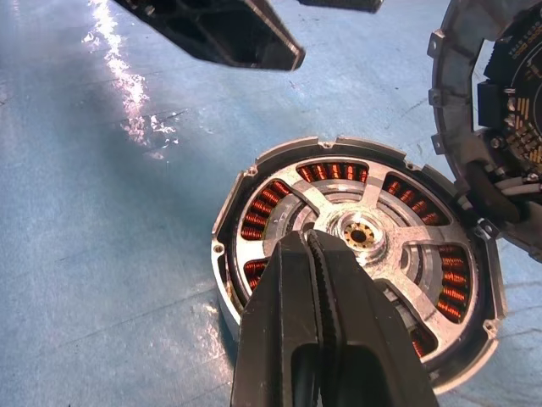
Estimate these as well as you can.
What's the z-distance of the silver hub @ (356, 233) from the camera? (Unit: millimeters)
108 mm
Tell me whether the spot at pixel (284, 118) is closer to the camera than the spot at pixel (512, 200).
No
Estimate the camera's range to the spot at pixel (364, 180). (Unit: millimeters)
127 mm
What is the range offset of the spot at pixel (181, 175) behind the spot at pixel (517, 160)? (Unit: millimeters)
56 mm
